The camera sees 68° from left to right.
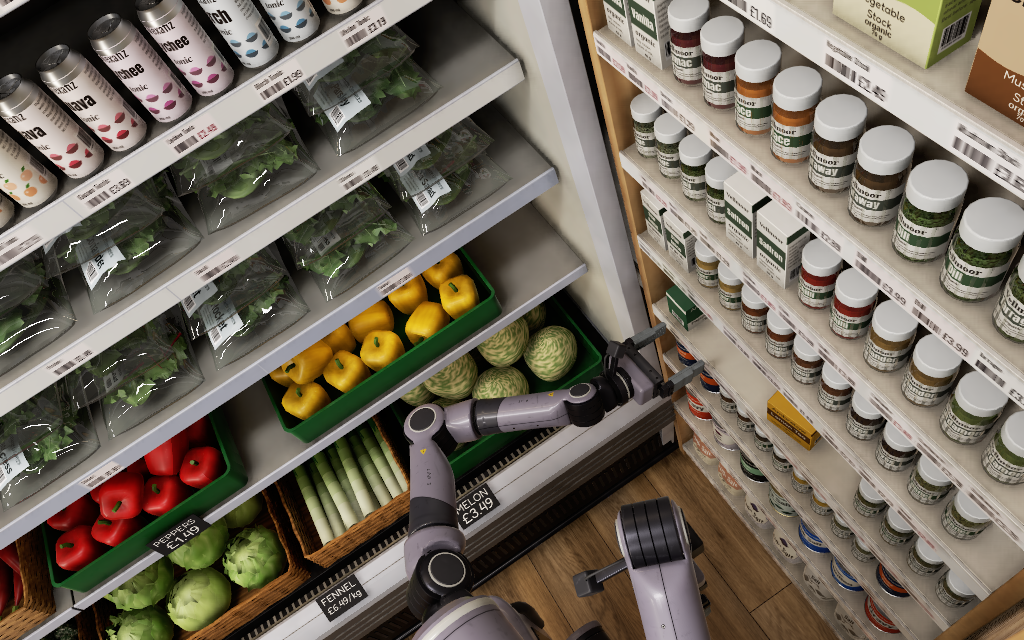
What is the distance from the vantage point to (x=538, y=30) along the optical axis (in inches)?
39.35

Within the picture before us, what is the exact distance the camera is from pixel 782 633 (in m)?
1.893

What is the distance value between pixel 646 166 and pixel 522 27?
0.867 ft

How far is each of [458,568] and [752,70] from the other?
81.1cm

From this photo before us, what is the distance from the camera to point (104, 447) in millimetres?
1310

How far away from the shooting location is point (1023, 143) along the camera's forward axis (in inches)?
18.73

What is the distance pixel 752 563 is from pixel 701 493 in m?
0.225

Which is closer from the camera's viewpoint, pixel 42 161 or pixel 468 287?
pixel 42 161

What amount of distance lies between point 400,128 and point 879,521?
962 mm

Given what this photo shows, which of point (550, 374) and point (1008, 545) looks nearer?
point (1008, 545)

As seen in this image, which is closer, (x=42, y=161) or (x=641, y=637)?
(x=42, y=161)

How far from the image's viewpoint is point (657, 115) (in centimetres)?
104.1

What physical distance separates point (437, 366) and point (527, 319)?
41.4 cm

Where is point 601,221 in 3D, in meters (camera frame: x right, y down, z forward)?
(0.153, -0.168, 1.293)

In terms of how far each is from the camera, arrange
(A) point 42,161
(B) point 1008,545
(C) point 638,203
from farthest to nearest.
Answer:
1. (C) point 638,203
2. (A) point 42,161
3. (B) point 1008,545

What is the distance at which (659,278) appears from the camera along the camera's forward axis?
1.443m

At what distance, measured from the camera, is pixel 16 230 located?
93.6 cm

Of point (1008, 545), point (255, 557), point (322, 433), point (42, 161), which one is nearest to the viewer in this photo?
point (1008, 545)

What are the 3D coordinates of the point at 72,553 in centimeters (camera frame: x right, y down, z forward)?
(-85.6, 45.5, 147.7)

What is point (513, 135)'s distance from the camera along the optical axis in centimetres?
142.9

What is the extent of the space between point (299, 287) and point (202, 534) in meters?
0.770

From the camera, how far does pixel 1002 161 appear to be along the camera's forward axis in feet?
1.601

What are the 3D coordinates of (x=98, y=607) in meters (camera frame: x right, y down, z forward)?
(-1.026, 0.714, 1.881)
